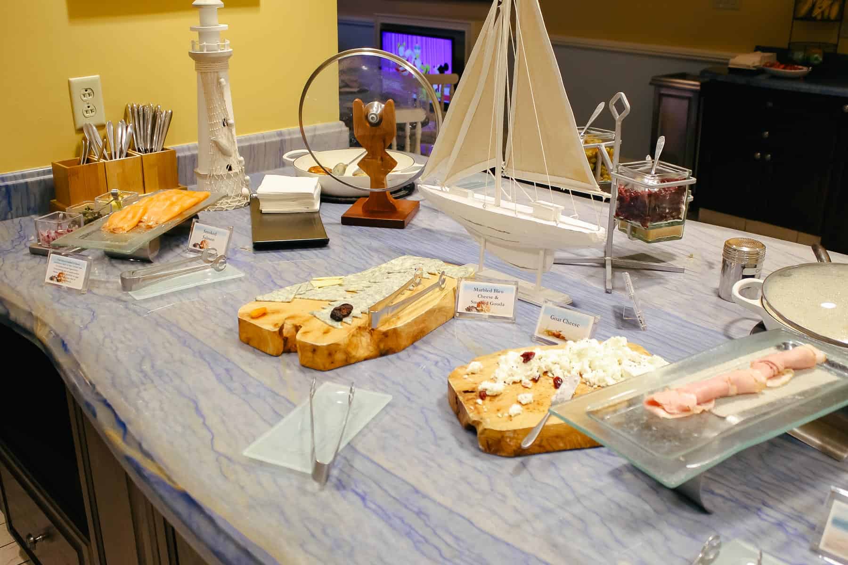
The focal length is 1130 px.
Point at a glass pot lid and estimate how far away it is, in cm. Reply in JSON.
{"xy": [374, 95], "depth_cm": 245.8}
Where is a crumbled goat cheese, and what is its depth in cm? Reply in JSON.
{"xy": [576, 363], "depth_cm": 180.2}
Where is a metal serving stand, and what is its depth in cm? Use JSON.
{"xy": [613, 199], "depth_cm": 219.9}
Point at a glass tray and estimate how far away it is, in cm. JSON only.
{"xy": [131, 236], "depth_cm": 223.6}
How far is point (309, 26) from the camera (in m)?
3.012
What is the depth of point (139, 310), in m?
2.070
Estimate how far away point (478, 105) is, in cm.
211.1
